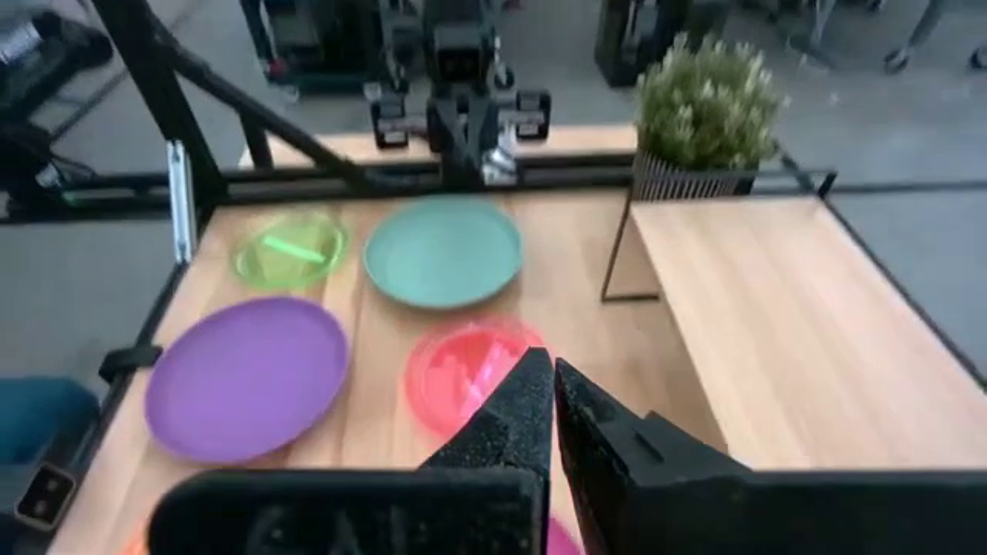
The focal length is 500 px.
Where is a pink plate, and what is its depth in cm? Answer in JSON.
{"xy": [464, 370], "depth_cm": 52.9}
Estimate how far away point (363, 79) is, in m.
2.570
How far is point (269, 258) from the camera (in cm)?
64.3
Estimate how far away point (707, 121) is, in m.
0.540
